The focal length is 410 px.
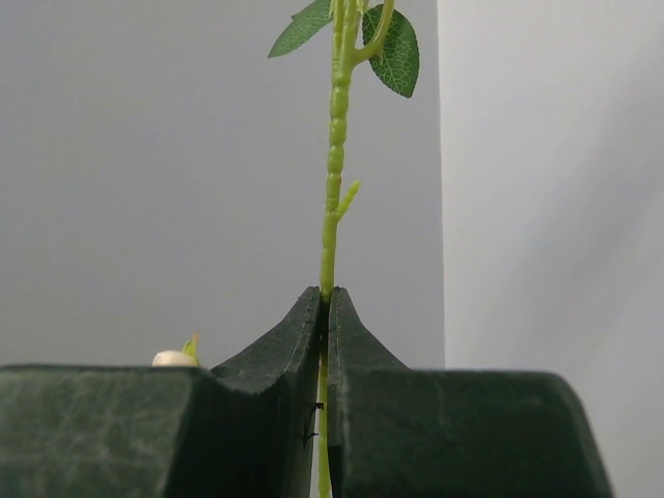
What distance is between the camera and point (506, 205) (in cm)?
43.5

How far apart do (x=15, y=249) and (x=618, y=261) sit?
57.8 centimetres

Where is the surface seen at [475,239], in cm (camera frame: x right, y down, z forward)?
(16.2, -0.9, 48.7)

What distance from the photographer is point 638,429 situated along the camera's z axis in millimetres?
318

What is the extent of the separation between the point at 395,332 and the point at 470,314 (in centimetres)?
10.4

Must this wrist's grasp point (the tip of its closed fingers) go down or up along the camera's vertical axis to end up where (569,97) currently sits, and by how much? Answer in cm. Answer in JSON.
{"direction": "up", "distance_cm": 14.9}

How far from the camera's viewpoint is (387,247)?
54.3 cm

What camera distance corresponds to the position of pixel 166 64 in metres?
0.436

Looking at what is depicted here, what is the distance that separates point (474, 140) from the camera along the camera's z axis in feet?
1.559

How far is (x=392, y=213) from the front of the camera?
1.758ft

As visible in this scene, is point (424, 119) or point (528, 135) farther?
point (424, 119)

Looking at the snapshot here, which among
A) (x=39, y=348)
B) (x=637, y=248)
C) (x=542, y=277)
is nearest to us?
(x=637, y=248)

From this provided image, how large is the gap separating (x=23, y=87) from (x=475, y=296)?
1.764 ft

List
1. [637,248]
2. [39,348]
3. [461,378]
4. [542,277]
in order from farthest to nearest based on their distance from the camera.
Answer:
[39,348], [542,277], [637,248], [461,378]

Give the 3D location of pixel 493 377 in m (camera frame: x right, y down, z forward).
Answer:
(0.013, 0.011, 0.033)

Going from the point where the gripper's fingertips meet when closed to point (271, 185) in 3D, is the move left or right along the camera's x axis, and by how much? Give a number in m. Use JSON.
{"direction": "left", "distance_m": 0.078}

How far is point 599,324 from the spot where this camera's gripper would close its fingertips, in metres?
0.301

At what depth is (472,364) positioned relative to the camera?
1.686 ft

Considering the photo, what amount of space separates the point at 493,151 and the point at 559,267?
0.479 feet

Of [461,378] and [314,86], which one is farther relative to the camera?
[314,86]

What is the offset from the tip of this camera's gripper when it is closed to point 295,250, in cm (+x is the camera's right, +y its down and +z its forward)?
(-5.2, -1.4, 36.9)

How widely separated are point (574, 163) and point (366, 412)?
38.9 centimetres

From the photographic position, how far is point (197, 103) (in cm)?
45.4

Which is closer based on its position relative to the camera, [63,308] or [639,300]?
[639,300]

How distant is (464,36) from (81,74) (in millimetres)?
424

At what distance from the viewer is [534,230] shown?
40.0cm

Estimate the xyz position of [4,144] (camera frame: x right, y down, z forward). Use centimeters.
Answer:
(-33.9, -10.3, 40.7)
